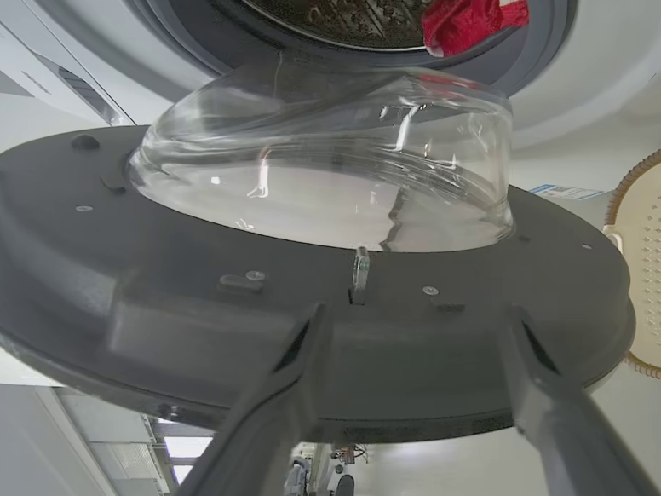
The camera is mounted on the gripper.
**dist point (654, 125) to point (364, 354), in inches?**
Looks like 16.1 inches.

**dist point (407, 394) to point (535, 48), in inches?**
Looks like 11.6 inches.

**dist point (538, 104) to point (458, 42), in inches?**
Looks like 4.3 inches.

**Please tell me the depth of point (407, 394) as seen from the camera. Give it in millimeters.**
149 millimeters or so.

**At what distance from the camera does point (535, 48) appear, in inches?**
Approximately 12.0 inches.

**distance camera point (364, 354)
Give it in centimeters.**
Depth: 15.3 centimeters.

